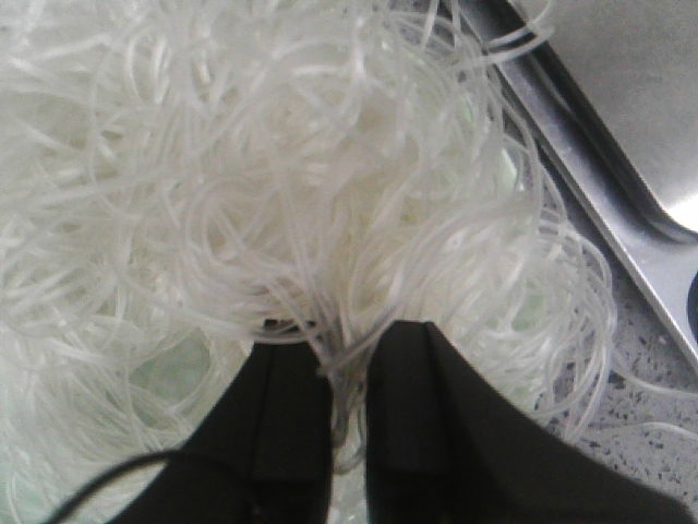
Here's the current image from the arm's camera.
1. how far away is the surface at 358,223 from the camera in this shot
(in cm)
12.3
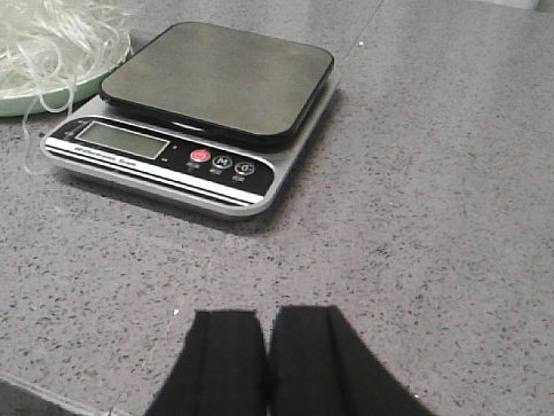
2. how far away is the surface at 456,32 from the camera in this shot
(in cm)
60.5
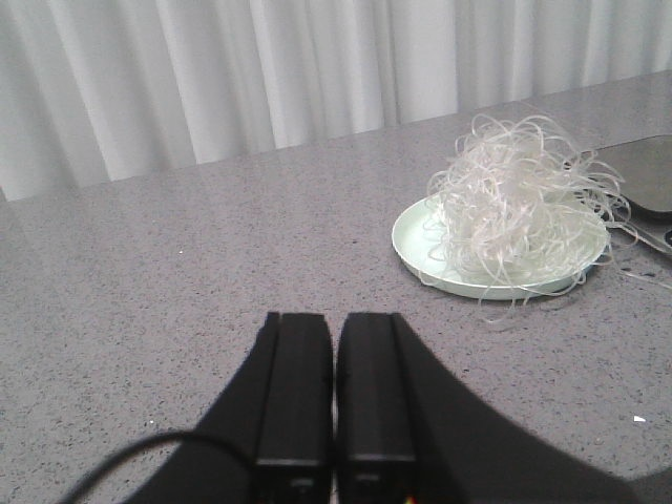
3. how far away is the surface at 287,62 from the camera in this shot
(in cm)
78.2
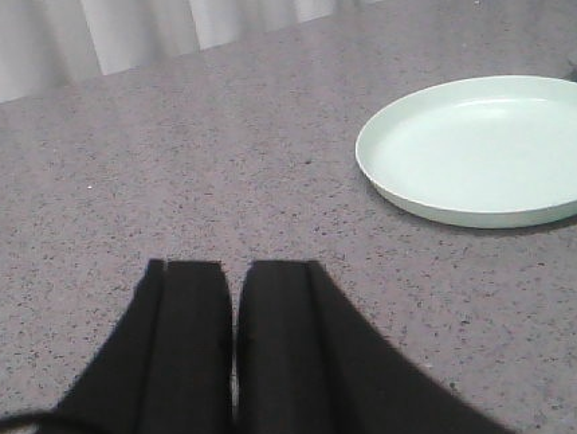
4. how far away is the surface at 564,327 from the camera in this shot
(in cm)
34.9
